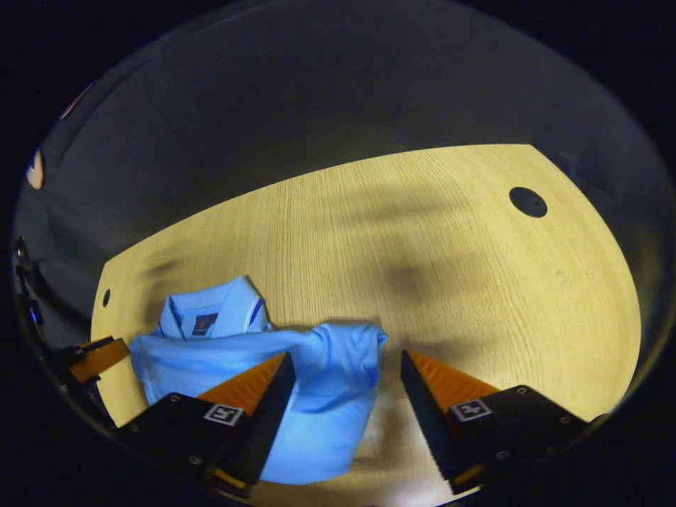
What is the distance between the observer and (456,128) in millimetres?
237

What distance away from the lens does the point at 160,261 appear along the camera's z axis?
12.07 inches

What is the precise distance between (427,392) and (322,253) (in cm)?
17.4

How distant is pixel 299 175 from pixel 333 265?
182 millimetres

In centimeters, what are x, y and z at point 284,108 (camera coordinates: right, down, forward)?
(-6.0, -18.2, 19.6)

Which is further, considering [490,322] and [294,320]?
[294,320]

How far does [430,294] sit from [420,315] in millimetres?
23

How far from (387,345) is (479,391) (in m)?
0.094

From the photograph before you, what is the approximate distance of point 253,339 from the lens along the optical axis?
0.178 meters

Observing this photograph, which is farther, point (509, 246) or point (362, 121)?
point (362, 121)

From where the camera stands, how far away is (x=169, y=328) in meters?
0.214

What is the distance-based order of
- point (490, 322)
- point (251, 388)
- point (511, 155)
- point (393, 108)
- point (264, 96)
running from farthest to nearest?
point (511, 155) → point (393, 108) → point (264, 96) → point (490, 322) → point (251, 388)

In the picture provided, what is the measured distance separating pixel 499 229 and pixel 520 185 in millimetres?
110

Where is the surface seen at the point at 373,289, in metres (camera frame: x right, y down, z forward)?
(0.031, 0.036, 0.193)

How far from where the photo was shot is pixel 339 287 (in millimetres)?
203

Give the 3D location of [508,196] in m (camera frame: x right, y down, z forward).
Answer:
(0.208, -0.081, 0.213)

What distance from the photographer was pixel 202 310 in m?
0.224

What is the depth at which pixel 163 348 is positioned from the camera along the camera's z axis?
0.189m

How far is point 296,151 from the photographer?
0.264 m

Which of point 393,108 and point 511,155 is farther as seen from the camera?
point 511,155

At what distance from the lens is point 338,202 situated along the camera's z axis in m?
0.269

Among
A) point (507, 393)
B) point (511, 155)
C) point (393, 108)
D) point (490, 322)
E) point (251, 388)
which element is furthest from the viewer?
point (511, 155)

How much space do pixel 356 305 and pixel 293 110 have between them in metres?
0.240
